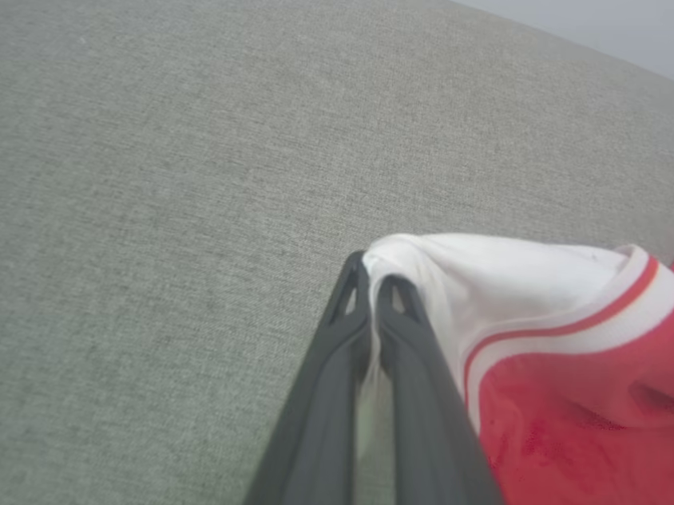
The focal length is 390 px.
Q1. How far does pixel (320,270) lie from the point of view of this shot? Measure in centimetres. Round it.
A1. 17 centimetres.

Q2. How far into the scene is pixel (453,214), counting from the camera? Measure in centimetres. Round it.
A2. 19 centimetres.

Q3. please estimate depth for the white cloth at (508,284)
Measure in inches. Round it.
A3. 4 inches.

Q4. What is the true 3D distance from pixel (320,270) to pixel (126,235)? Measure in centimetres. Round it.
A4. 8 centimetres.

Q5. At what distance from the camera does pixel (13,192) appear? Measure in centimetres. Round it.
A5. 17 centimetres.

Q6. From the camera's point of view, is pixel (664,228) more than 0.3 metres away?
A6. No.

